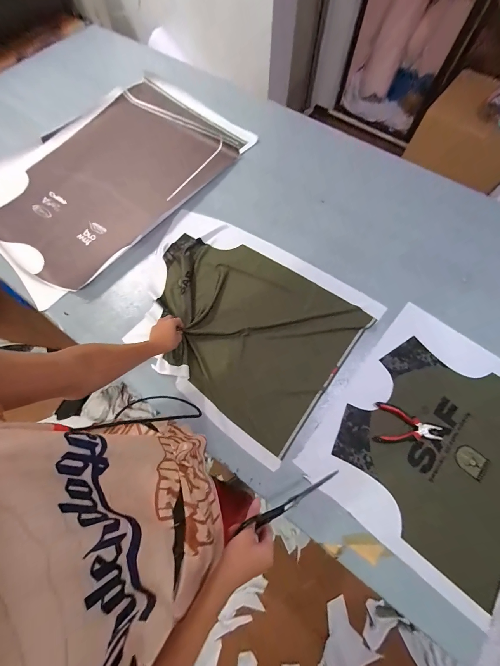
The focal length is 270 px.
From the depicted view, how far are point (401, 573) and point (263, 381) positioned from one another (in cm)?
69.5

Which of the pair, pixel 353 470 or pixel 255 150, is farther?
pixel 255 150

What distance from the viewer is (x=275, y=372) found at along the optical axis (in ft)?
2.399

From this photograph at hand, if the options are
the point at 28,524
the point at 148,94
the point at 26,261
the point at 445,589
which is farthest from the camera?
the point at 148,94

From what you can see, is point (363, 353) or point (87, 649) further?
point (363, 353)

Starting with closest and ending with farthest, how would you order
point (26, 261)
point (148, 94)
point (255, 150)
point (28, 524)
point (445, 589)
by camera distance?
1. point (28, 524)
2. point (445, 589)
3. point (26, 261)
4. point (255, 150)
5. point (148, 94)

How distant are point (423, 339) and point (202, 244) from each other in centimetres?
74.8

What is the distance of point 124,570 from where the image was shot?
25.3 cm

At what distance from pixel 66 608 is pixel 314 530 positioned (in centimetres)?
55.9

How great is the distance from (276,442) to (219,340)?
12.15 inches

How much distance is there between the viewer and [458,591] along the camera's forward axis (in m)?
0.547

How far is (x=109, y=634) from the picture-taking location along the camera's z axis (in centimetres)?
21.1

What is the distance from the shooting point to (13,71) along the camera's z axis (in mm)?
1595

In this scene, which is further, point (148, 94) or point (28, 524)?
point (148, 94)

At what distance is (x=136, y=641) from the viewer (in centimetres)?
26.1

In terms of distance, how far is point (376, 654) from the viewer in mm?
1026

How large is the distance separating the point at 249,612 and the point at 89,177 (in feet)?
6.189

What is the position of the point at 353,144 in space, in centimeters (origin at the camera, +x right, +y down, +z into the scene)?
(40.6, -74.0, 103.8)

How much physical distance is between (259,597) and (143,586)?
1.192m

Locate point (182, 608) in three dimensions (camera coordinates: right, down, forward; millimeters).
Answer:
(-94, 384, 370)

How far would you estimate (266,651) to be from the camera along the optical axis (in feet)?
3.439

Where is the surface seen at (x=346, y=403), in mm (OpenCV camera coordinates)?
(256, 186, 702)

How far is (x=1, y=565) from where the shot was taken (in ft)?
0.525
